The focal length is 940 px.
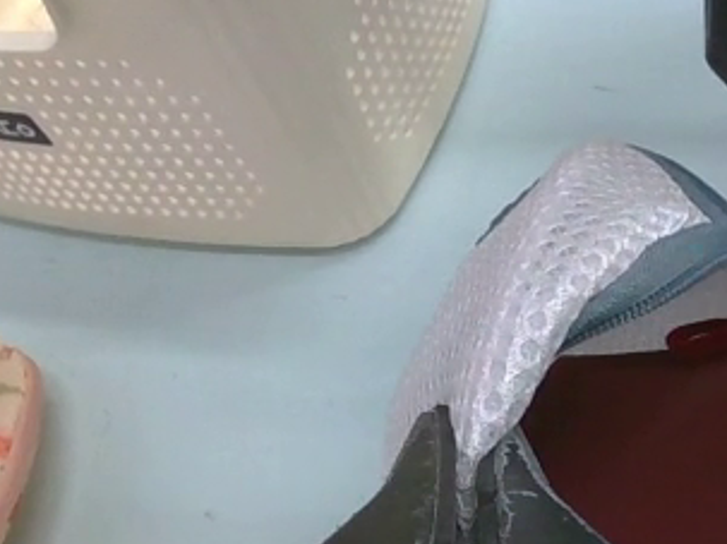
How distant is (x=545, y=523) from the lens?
94mm

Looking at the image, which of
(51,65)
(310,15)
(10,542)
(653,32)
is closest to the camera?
(310,15)

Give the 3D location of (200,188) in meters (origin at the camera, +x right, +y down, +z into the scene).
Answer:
(-0.074, -0.038, 0.450)

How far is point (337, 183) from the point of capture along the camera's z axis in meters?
0.44

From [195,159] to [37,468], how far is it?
0.561ft

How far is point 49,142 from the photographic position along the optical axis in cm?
45.1

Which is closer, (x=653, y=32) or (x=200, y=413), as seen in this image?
(x=200, y=413)

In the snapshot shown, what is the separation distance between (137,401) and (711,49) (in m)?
0.35

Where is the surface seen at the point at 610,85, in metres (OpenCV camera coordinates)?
(0.130, -0.098, 0.486)

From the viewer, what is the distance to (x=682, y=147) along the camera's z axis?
45.1 cm

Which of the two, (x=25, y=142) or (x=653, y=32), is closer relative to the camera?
(x=25, y=142)

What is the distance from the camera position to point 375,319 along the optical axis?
452mm

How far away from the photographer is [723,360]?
19.4 cm

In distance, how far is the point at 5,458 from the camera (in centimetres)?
41.4

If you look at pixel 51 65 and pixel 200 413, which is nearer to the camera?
pixel 51 65

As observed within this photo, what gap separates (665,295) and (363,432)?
0.28 metres

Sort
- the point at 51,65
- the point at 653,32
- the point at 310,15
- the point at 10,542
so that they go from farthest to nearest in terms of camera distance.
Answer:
the point at 653,32
the point at 10,542
the point at 51,65
the point at 310,15

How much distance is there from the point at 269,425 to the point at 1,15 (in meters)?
0.39

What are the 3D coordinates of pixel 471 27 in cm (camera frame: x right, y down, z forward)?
(5.9, -13.1, 50.8)

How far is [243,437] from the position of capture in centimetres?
44.0

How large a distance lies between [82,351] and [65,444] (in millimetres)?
52

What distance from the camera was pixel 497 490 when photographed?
10.6 centimetres
